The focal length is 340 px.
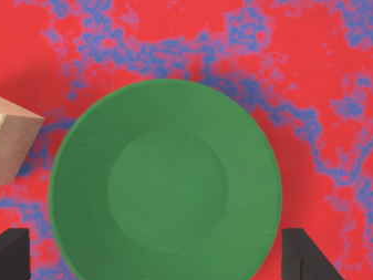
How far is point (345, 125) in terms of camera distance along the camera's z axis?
0.251 metres

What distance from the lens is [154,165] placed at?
256 mm

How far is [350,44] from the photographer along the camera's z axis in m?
0.250

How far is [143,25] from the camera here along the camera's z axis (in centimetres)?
25.9

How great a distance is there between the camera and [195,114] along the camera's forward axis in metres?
0.246

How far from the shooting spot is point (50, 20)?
0.264 m
